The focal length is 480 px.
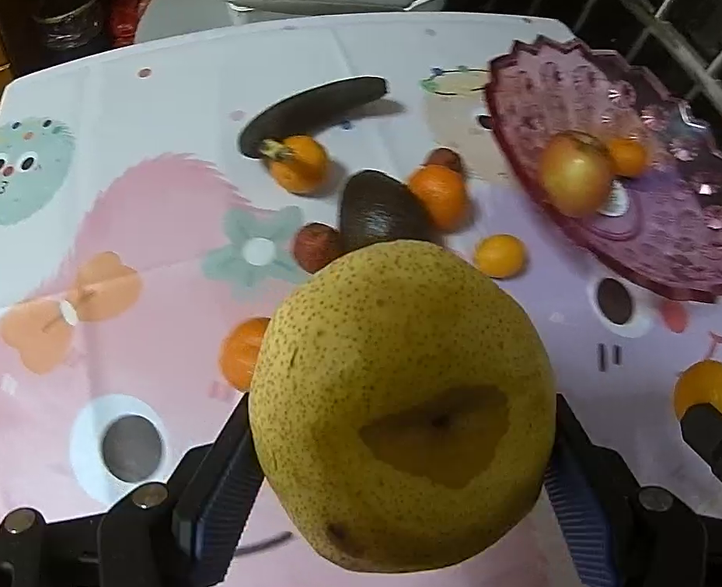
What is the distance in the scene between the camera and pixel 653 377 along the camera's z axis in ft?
1.046

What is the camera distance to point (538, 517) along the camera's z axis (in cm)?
26.7

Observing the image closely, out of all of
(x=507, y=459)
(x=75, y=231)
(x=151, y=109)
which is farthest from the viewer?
(x=151, y=109)

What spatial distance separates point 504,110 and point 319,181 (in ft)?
0.495

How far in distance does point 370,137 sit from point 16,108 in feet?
1.125

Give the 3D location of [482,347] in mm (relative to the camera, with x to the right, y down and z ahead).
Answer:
(21, 10, 83)

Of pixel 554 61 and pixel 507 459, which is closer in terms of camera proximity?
pixel 507 459

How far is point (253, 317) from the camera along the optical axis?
0.979ft

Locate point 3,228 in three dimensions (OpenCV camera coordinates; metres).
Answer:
(-0.281, -0.048, 0.295)

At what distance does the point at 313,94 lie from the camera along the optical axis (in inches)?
13.71

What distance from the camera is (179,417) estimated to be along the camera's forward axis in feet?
0.872

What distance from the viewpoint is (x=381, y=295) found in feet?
0.272

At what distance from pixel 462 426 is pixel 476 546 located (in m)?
0.026

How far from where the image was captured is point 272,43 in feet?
1.356

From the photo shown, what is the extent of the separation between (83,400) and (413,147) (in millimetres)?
310

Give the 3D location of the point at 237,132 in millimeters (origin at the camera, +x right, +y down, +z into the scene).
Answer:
(-100, -127, 359)

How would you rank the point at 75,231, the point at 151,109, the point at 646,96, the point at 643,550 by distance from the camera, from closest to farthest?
the point at 643,550
the point at 75,231
the point at 151,109
the point at 646,96

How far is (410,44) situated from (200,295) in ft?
1.078

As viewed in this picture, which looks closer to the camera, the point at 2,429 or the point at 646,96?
the point at 2,429

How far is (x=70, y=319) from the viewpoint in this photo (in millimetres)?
278

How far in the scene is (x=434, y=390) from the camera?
0.261 feet

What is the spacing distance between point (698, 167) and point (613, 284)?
0.174 metres
